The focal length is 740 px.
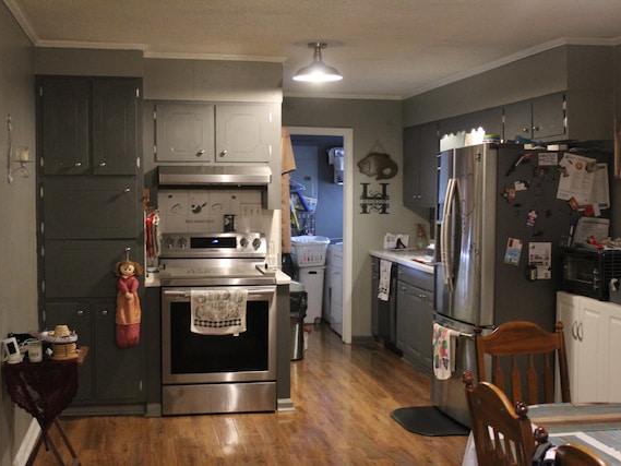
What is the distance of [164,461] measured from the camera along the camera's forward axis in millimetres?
4052

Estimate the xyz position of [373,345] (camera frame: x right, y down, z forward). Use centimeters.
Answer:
(60, 107, 704)

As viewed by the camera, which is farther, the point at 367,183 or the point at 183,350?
the point at 367,183

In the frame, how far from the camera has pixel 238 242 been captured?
5506 millimetres

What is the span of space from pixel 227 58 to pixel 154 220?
1249 millimetres

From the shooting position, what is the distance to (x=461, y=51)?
4.92 metres

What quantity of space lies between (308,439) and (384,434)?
1.54 ft

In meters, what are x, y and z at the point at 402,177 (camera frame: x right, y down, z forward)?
(0.89, -0.54, 7.14)

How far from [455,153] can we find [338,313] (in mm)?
3156

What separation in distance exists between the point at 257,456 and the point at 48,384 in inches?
48.6

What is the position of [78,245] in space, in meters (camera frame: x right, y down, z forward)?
(-1.51, 0.08, 4.78)

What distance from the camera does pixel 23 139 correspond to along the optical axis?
4.19m

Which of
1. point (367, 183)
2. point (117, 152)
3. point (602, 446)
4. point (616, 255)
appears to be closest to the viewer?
point (602, 446)

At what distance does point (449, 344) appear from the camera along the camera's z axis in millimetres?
4581

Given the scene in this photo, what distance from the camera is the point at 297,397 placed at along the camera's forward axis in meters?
5.28

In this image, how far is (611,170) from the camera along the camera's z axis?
15.0 ft

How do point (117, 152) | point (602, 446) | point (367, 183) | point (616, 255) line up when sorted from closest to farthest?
point (602, 446)
point (616, 255)
point (117, 152)
point (367, 183)

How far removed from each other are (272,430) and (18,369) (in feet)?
5.53

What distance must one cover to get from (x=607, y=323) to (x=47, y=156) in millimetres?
3509

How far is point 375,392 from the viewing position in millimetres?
5439

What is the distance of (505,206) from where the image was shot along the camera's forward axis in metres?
4.38

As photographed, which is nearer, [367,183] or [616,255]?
[616,255]

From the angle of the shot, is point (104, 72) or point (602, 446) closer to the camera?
point (602, 446)
